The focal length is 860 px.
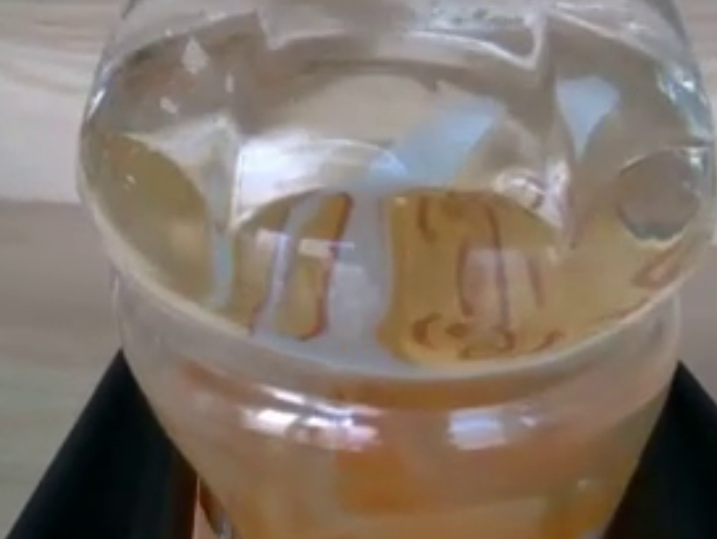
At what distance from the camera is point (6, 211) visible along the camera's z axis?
20.15 inches

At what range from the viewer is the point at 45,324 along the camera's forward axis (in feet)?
1.303

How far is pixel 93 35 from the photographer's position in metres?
0.490

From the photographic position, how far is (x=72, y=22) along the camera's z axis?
488 mm

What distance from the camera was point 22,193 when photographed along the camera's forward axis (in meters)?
0.543

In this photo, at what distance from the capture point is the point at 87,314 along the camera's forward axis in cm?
40.3

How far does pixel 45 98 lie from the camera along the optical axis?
516 millimetres

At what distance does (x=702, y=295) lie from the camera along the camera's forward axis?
1.279 feet

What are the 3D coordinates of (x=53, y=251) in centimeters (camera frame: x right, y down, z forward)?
(-16.7, -0.9, 46.4)

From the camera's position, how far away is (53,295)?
0.420m

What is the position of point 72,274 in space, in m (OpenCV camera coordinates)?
(-0.148, 0.003, 0.439)
